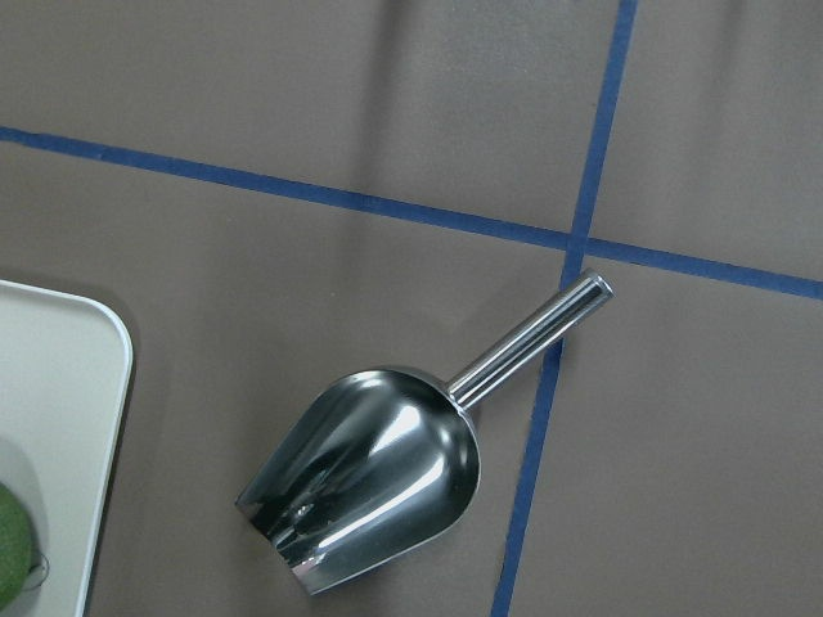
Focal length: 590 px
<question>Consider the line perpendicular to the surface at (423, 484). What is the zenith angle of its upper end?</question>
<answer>7°</answer>
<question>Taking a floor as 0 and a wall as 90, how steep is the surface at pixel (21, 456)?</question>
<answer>0°</answer>
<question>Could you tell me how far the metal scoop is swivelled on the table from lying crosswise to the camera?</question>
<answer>43°</answer>
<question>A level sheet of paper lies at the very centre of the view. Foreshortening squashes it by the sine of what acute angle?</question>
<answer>86°</answer>
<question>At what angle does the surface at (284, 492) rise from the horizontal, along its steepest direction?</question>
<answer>22°</answer>
